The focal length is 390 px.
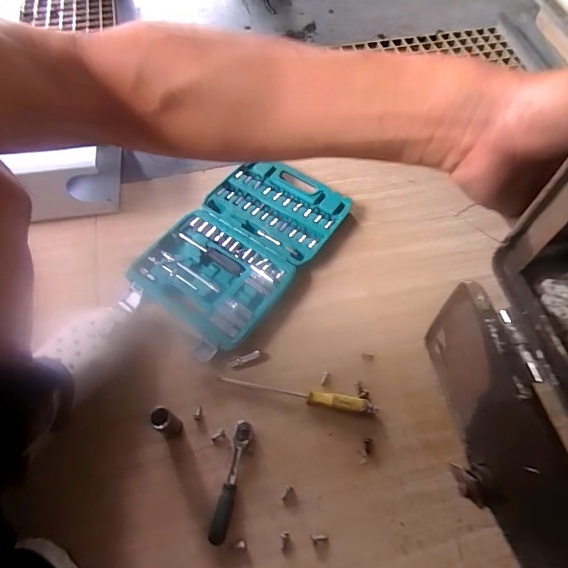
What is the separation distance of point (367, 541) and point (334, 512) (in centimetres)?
5.2

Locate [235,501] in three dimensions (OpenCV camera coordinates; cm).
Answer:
(-6.5, 28.9, 51.8)

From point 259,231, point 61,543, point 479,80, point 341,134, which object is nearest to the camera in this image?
point 479,80

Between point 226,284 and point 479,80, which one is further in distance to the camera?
point 226,284

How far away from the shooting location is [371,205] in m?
0.79

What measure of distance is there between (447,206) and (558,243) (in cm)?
57.4

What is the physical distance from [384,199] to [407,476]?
51.0 centimetres

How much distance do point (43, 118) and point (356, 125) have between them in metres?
0.19

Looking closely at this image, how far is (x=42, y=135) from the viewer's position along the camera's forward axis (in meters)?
0.25

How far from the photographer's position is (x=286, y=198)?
760 mm

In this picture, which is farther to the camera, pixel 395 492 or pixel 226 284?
pixel 226 284

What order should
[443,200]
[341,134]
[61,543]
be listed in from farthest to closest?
[443,200] > [61,543] > [341,134]

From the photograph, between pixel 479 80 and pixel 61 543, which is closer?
pixel 479 80

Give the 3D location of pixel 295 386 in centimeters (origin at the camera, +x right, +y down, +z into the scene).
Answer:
(1.8, 15.5, 58.8)

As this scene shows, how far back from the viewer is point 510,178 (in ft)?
0.69

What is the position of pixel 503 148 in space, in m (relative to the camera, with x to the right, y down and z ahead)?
(0.107, -0.066, 0.191)

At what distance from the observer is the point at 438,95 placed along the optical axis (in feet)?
0.64

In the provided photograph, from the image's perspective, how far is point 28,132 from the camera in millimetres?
243

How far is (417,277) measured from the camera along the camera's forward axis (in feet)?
2.29

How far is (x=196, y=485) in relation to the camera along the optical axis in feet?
1.73

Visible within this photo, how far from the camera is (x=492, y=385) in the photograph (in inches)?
9.74

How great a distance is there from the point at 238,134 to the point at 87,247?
0.59 metres

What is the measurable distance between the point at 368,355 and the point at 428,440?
14.6 centimetres
